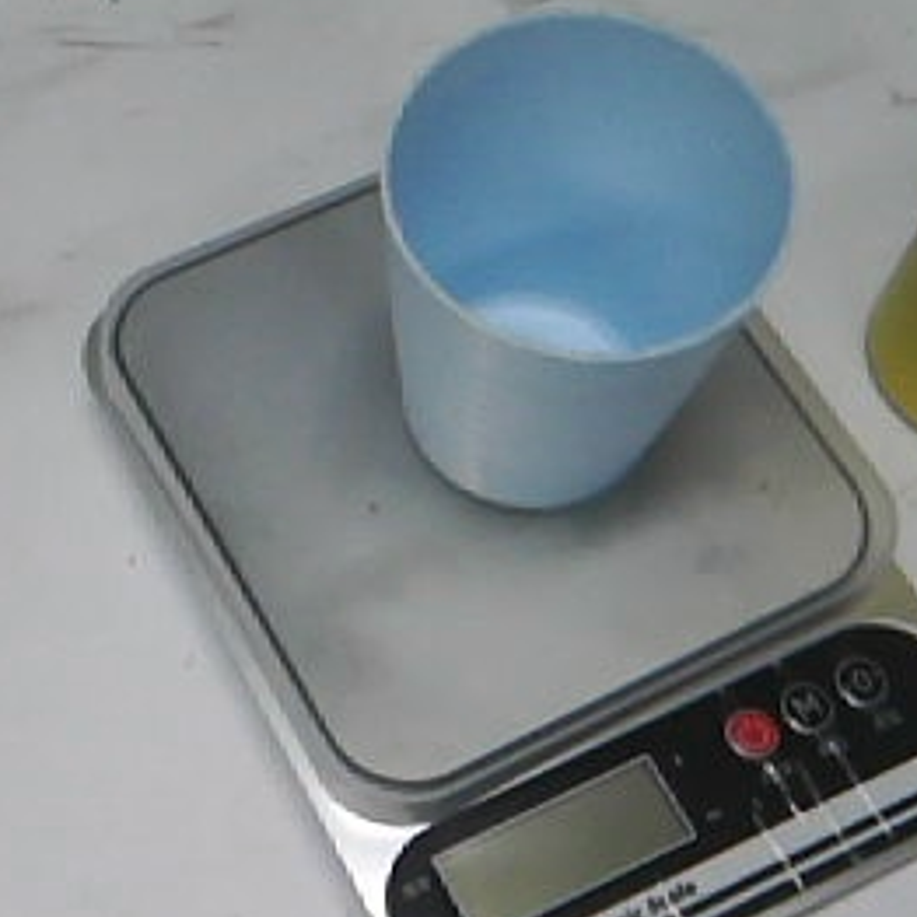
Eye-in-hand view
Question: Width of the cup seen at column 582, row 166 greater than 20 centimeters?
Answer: no

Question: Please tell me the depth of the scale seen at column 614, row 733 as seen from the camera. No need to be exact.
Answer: 38 centimeters

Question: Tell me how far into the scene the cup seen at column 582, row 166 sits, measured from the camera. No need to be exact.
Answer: 35 centimeters

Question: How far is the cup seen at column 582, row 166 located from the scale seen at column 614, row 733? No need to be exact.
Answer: 12 centimeters

